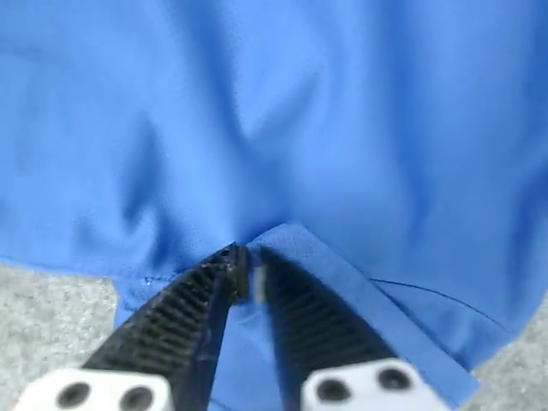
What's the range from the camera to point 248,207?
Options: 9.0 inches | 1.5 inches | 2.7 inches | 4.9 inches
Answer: 4.9 inches
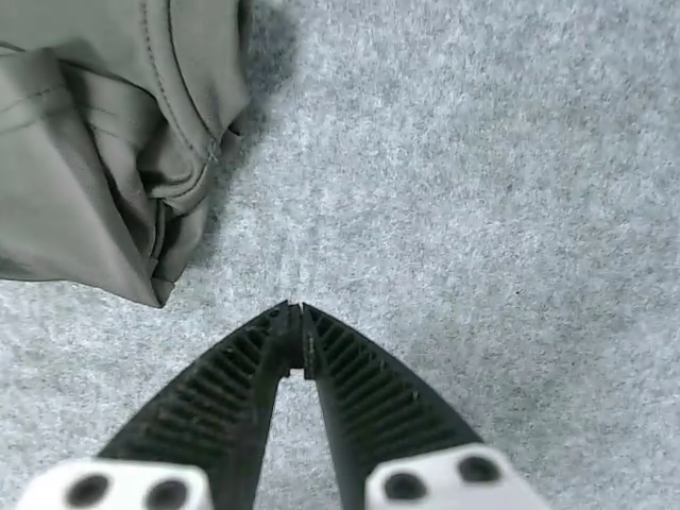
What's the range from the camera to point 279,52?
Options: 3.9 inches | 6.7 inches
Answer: 6.7 inches
